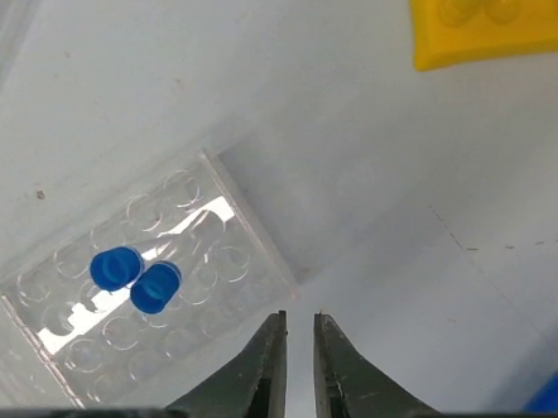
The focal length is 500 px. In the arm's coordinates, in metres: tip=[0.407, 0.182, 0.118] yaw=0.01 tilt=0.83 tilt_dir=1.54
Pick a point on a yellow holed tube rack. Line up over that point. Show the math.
Yellow holed tube rack: pixel (549, 11)
Spot straight below the gripper: (291, 288)
Error right in the picture: about 0.117 m
Error up in the picture: about 0.128 m
Picture right, in the arm's axes = (cos(yaw), sin(yaw)) = (cos(0.01), sin(0.01)) = (1.000, 0.010)
Picture up, in the arm's axes = (-sin(yaw), cos(yaw)) = (-0.010, 1.000)
Move = error right * picture right + error up * picture up = 0.117 * (1.000, 0.010) + 0.128 * (-0.010, 1.000) = (0.116, 0.129) m
New position = tip + move = (0.407, 0.182) + (0.116, 0.129) = (0.523, 0.311) m
Distance to move = sqrt(0.116^2 + 0.129^2) = 0.173 m
Lined up before the move (within 0.02 m)? 0.173 >= 0.02, so no
